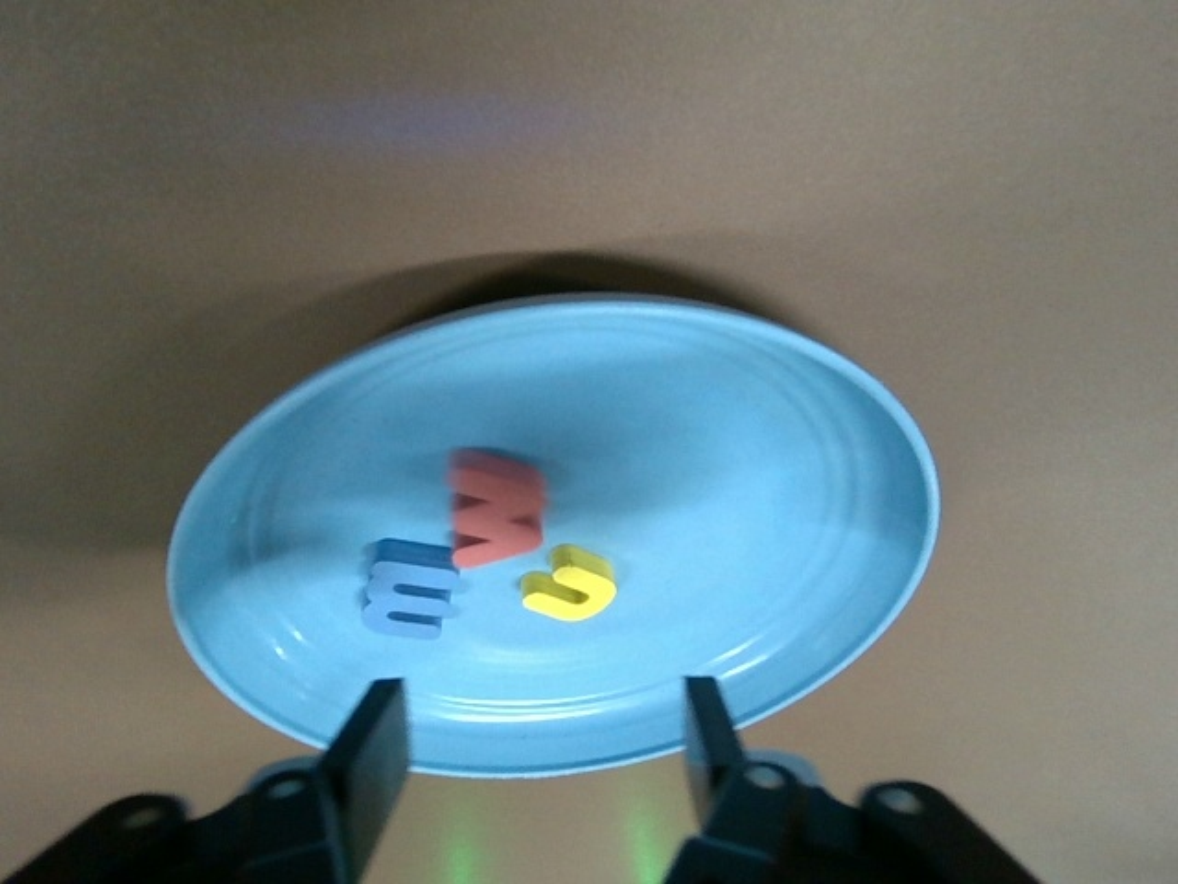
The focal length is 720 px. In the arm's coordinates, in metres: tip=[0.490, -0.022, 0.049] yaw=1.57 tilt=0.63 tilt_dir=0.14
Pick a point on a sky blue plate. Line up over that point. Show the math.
Sky blue plate: at (746, 474)
Where the gripper would land: (534, 553)
Offset right in the image: about 0.058 m
Offset up in the image: about 0.018 m
Image right, in the arm's axes = (cos(yaw), sin(yaw)) = (cos(1.57), sin(1.57)) = (0.001, 1.000)
Image up, in the arm's axes = (-sin(yaw), cos(yaw)) = (-1.000, 0.001)
Move = offset right * image right + offset up * image up = 0.058 * (0.001, 1.000) + 0.018 * (-1.000, 0.001) = (-0.018, 0.058) m
Target = tip + move = (0.490, -0.022) + (-0.018, 0.058) = (0.472, 0.036) m
Length of the move = sqrt((-0.018)^2 + 0.058^2) = 0.061 m
Lined up to begin with (within 0.02 m)? 0.061 >= 0.02, so no
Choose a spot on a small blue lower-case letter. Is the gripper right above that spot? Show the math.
Small blue lower-case letter: at (415, 575)
Where the gripper would land: (534, 553)
Offset right in the image: about -0.034 m
Offset up in the image: about -0.003 m
Image right, in the arm's axes = (cos(yaw), sin(yaw)) = (cos(1.57), sin(1.57)) = (0.001, 1.000)
Image up, in the arm's axes = (-sin(yaw), cos(yaw)) = (-1.000, 0.001)
Move = offset right * image right + offset up * image up = -0.034 * (0.001, 1.000) + (-0.003) * (-1.000, 0.001) = (0.003, -0.034) m
Target = tip + move = (0.490, -0.022) + (0.003, -0.034) = (0.493, -0.056) m
Length of the move = sqrt(0.003^2 + (-0.034)^2) = 0.034 m
Lined up (within 0.02 m)? 0.034 >= 0.02, so no
